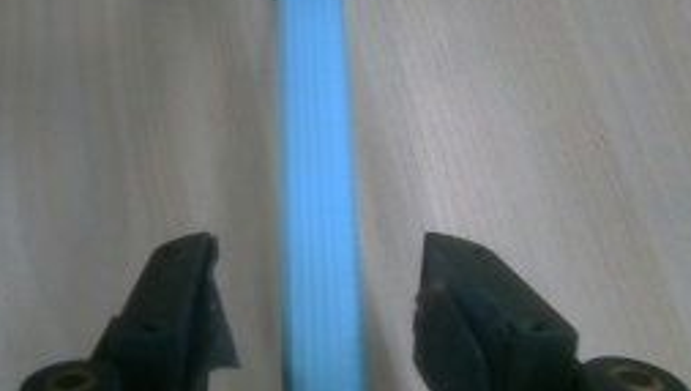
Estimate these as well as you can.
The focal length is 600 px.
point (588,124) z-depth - 15.2 cm
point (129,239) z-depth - 13.4 cm
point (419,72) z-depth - 15.4 cm
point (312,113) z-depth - 10.2 cm
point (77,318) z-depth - 12.7 cm
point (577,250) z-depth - 14.2 cm
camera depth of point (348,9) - 15.8 cm
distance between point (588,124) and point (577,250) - 3.2 cm
